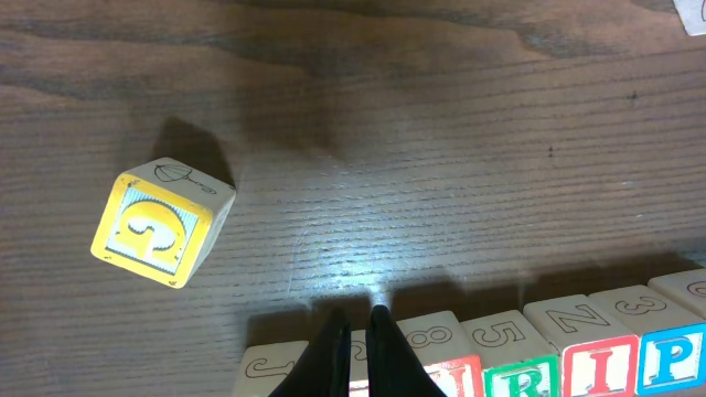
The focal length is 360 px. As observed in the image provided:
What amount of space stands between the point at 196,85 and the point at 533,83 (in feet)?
0.414

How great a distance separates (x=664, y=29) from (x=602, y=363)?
13.1 cm

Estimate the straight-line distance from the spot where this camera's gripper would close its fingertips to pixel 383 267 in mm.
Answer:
59

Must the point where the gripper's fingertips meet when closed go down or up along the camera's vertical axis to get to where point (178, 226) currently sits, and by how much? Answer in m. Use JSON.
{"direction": "up", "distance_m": 0.025}

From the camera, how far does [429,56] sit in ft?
0.434

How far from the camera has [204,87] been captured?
12.9cm

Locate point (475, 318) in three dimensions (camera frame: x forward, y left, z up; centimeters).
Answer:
(16.3, -5.5, -5.4)

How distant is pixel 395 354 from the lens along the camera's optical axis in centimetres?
6.9

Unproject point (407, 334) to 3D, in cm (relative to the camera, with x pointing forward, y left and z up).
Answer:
(15.0, -2.2, -5.7)

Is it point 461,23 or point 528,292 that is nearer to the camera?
point 461,23

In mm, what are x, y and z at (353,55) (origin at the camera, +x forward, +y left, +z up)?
(130, 1, 52)

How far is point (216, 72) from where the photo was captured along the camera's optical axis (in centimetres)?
12.8

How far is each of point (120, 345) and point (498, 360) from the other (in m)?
0.157

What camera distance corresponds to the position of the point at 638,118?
0.144 metres

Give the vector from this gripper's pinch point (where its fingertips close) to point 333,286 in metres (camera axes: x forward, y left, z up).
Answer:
(0.058, 0.008, -0.003)

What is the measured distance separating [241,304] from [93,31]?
0.115m

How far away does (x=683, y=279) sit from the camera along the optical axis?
160mm

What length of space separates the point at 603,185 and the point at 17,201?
0.769ft

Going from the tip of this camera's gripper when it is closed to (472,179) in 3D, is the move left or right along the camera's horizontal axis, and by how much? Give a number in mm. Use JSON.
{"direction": "right", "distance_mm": 49}

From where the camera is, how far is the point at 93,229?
0.139 m

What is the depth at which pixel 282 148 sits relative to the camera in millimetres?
137

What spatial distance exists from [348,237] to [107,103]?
102 mm

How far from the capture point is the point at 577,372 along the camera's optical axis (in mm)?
138

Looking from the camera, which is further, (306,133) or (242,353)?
(242,353)

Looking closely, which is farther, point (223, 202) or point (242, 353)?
point (242, 353)
